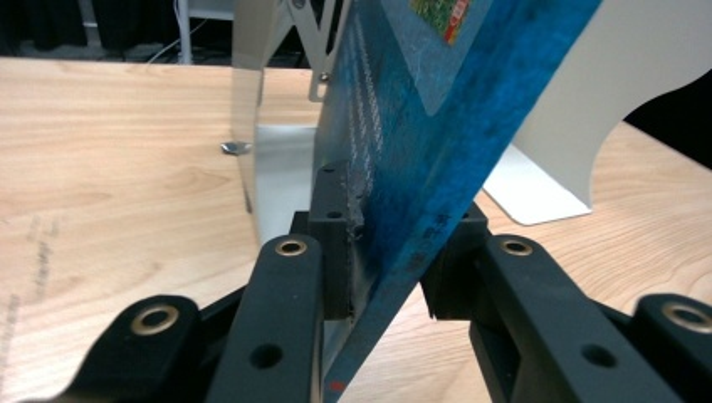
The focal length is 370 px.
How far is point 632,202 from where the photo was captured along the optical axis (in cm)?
33.5

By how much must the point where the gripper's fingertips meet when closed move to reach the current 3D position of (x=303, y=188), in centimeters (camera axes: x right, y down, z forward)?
(-4.6, -1.1, 13.5)

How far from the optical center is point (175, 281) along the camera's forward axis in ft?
0.572

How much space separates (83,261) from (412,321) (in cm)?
16.2

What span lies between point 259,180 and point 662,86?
0.937 ft

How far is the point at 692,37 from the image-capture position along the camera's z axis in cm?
23.6

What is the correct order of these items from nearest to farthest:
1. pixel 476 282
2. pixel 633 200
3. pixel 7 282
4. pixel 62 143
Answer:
pixel 476 282, pixel 7 282, pixel 62 143, pixel 633 200

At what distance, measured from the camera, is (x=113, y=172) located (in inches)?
8.67

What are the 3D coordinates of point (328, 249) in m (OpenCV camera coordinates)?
(-0.006, 0.011, 0.084)

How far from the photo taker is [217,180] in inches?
9.26

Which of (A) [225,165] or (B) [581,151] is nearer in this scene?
(A) [225,165]

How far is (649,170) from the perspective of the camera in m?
0.400

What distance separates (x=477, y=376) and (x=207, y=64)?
6.307ft

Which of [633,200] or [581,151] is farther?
[633,200]

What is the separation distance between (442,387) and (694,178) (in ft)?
1.440

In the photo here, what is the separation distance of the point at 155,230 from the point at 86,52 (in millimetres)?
1898

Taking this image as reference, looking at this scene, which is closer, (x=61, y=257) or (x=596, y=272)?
(x=61, y=257)

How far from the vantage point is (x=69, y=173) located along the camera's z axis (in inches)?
8.34

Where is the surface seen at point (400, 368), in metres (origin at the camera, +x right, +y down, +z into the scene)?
(0.020, 0.076, 0.166)

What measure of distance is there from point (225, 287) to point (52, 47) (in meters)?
2.012

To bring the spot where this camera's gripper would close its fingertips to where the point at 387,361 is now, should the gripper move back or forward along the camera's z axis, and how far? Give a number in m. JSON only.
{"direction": "forward", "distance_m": 0.055}

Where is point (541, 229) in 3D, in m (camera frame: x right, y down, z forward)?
(0.139, 0.020, 0.272)

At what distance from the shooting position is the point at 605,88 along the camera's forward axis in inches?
11.20

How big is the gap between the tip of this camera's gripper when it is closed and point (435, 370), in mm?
99

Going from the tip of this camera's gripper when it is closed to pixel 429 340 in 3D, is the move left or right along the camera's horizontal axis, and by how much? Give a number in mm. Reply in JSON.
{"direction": "right", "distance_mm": 26}

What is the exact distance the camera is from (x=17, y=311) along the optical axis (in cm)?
14.8

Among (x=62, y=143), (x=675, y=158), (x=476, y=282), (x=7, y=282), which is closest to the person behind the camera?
(x=476, y=282)
